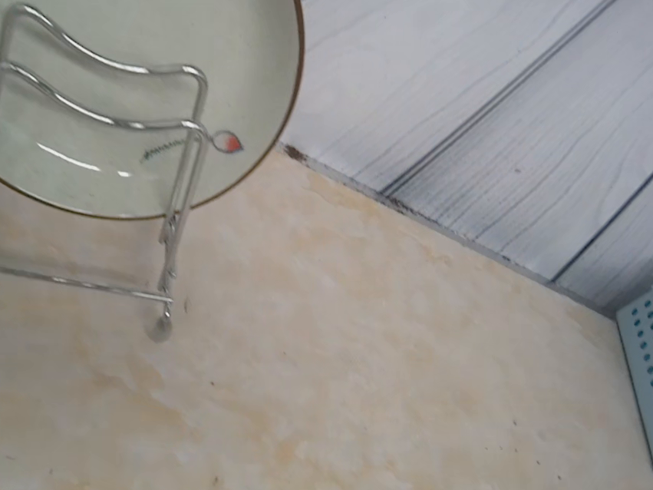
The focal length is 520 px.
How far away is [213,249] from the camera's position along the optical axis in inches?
14.07

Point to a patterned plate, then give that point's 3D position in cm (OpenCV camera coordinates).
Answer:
(91, 14), at (-10.3, -9.3, 22.3)

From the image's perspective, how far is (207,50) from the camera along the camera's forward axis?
0.799 ft

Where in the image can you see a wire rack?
[106, 119]

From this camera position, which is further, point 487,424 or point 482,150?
point 482,150

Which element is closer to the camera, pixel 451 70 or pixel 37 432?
pixel 37 432

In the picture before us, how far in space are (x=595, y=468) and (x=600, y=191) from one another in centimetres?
23.6

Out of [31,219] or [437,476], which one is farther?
[437,476]

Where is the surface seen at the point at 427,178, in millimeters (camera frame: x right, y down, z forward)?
(89, -54, 500)

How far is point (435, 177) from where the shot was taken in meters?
0.50

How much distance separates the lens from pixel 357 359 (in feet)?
1.24

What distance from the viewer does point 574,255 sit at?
584 millimetres

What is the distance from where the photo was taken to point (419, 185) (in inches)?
19.88

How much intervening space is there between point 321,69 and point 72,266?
235 millimetres

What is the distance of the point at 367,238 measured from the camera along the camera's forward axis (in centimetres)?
46.5

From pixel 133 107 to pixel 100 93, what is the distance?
16mm

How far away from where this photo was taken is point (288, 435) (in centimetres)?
31.0

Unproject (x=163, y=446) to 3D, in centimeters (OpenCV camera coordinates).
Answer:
(-8.8, 10.3, 26.0)

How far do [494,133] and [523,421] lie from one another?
0.23m
